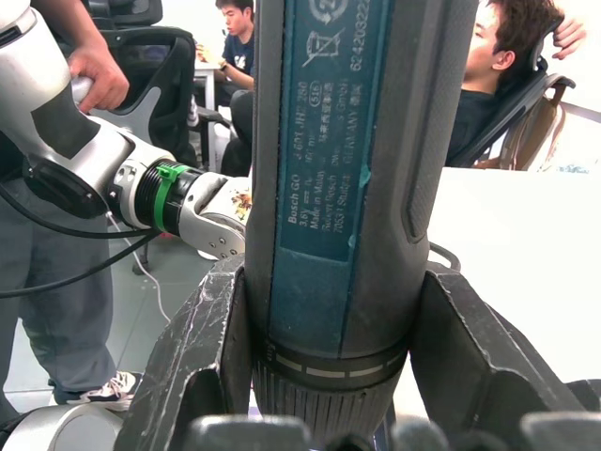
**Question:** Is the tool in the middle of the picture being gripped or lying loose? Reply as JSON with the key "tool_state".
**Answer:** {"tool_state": "gripped"}

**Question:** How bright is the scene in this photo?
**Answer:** The scene is brightly lit, with the white tabletop on the right looking washed out.

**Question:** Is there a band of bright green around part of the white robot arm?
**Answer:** Yes, there is.

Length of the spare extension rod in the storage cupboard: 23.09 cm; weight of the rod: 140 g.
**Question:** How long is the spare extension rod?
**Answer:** 23.09 cm

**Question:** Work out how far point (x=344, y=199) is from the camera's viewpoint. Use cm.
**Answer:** approximately 6.0 cm

